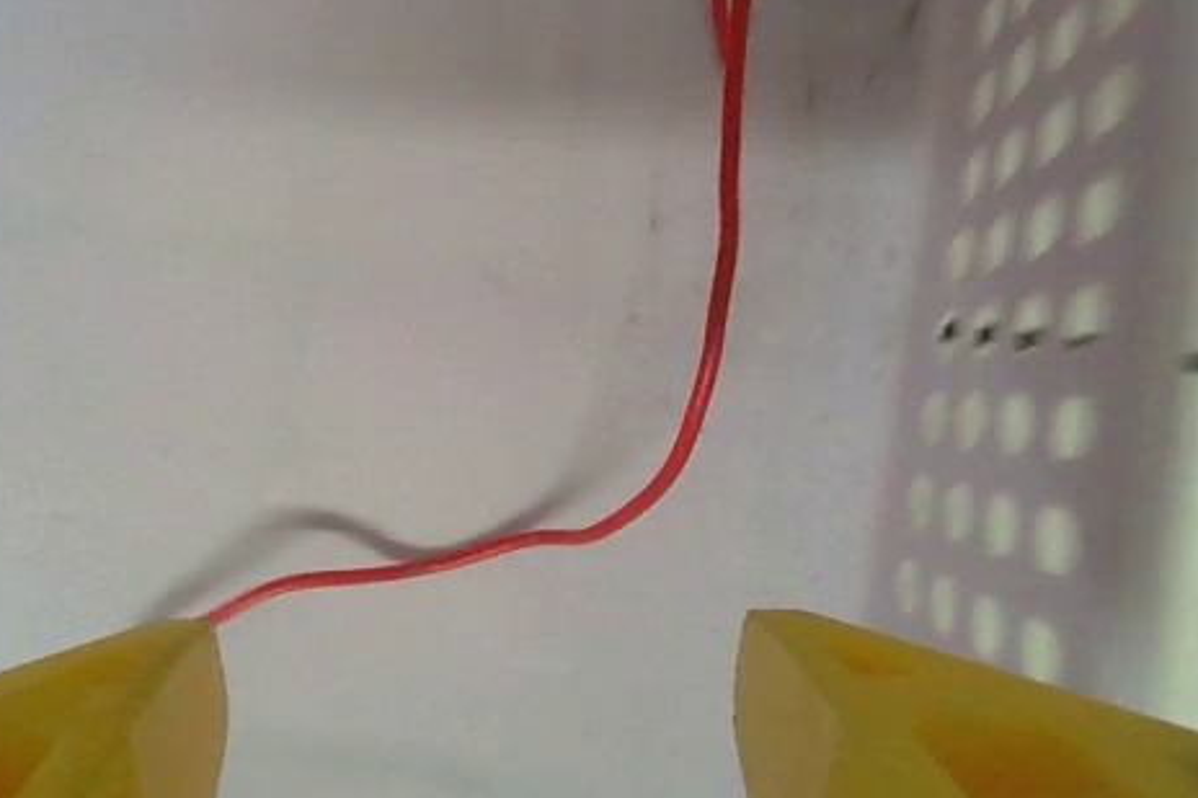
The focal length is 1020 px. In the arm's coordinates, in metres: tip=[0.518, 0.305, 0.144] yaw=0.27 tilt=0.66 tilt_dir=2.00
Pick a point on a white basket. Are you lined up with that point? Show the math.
White basket: at (174, 68)
Where the gripper would land if lowered vertically: (548, 570)
Gap right in the picture ≈ -0.077 m
Gap up in the picture ≈ 0.107 m
Picture right, in the arm's axes = (cos(yaw), sin(yaw)) = (cos(0.27), sin(0.27)) = (0.964, 0.267)
Picture up, in the arm's axes = (-sin(yaw), cos(yaw)) = (-0.267, 0.964)
Move = gap right · picture right + gap up · picture up = -0.077 · (0.964, 0.267) + 0.107 · (-0.267, 0.964) = (-0.103, 0.083) m
Target = tip + move = (0.518, 0.305) + (-0.103, 0.083) = (0.415, 0.388) m
Distance to move = √((-0.103)² + 0.083²) = 0.132 m
Lined up (within 0.02 m)? 0.132 ≥ 0.02, so no
